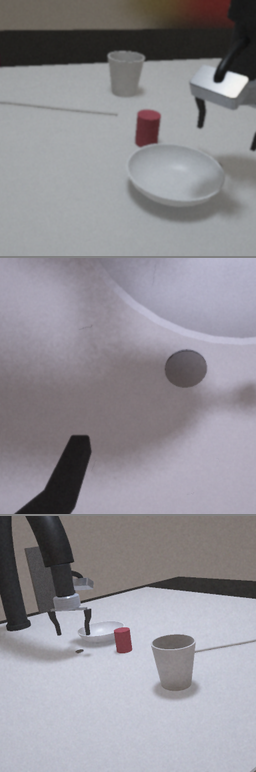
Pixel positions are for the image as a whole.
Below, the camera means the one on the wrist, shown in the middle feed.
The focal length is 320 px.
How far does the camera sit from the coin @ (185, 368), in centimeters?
17.4 cm.
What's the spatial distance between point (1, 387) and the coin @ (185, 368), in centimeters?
10.5 cm.
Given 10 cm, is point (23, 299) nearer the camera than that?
Nope.
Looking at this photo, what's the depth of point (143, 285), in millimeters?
130 mm.
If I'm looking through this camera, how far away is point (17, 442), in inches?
8.3 in.
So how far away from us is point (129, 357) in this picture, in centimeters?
17.5 cm.
